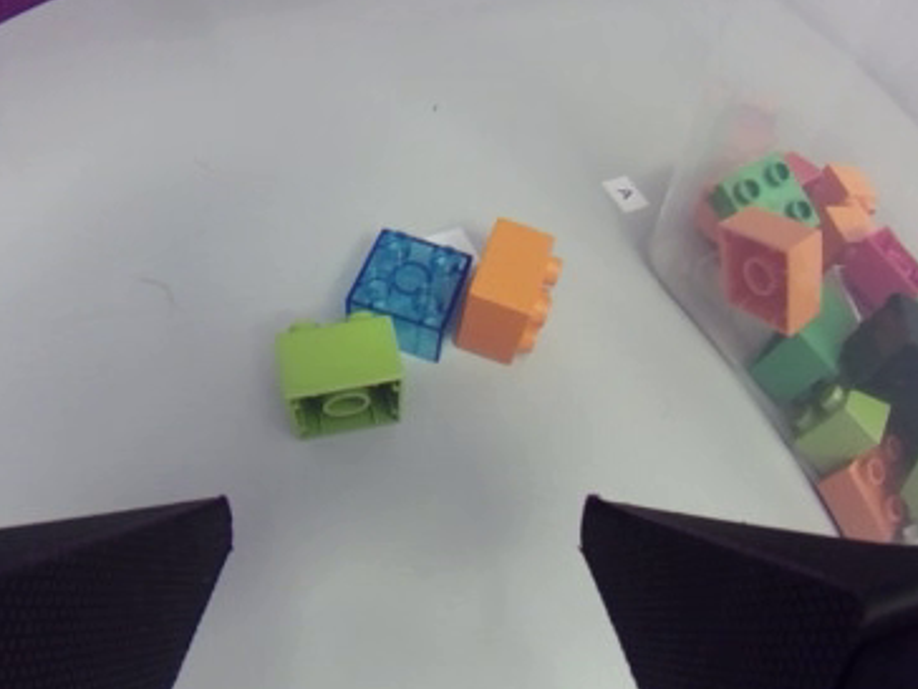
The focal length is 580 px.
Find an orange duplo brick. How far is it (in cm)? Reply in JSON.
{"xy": [518, 271], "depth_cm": 16.3}
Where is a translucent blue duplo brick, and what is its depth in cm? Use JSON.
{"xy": [412, 278], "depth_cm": 17.6}
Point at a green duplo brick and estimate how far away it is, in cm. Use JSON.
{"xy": [798, 364], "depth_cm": 15.3}
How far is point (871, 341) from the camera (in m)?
0.120
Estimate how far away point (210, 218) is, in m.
0.208
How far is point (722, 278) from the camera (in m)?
0.171
